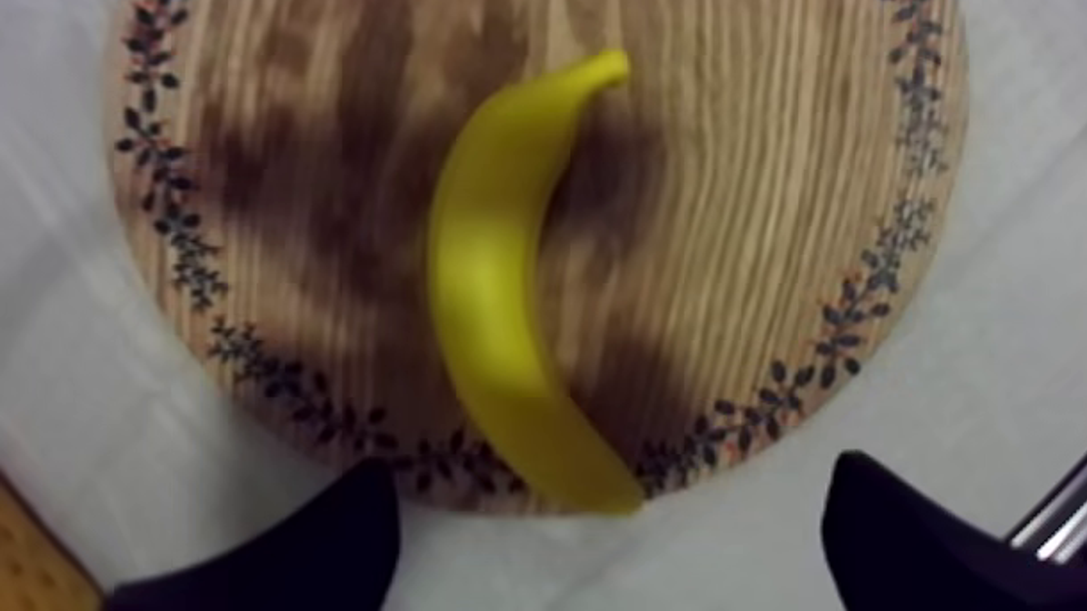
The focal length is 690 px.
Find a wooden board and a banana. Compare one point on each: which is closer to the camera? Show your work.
Wooden board: at (767, 155), depth: about 24.0 cm
Banana: at (490, 298), depth: about 21.1 cm
Comparison: 21.1 < 24.0
Closer: banana
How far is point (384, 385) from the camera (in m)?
0.243
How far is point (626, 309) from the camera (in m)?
0.245
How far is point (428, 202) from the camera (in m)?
0.234
